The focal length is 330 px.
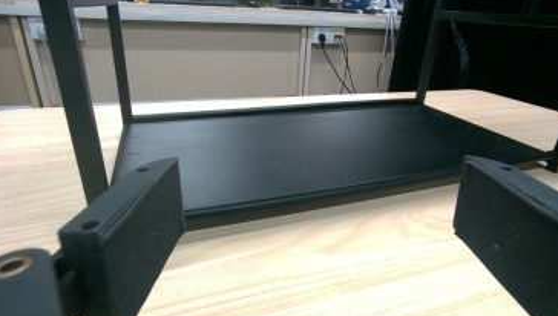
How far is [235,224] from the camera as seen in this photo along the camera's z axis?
0.209m

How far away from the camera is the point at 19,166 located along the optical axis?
29.0 centimetres

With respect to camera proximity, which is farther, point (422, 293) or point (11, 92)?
point (11, 92)

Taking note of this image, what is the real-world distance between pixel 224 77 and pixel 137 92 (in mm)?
368

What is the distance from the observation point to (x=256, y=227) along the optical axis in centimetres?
20.7

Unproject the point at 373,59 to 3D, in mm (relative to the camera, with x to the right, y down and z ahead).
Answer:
(471, -493, 1626)

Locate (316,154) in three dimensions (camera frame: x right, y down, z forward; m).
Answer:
(0.032, -0.003, 0.285)

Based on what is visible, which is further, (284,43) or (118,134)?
(284,43)

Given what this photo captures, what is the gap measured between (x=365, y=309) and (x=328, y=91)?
1.544 metres

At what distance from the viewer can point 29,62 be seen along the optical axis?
1.269m

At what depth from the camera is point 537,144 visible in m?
0.366

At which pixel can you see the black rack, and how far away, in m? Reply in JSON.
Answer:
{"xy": [290, 149], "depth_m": 0.291}

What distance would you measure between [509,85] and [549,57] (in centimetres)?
14.5

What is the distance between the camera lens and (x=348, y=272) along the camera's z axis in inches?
6.91

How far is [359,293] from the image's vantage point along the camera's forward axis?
0.163 meters

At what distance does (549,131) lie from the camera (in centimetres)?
41.7

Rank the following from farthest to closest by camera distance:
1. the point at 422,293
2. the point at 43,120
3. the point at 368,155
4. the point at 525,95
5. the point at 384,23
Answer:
the point at 384,23
the point at 525,95
the point at 43,120
the point at 368,155
the point at 422,293

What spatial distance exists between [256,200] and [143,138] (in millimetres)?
151
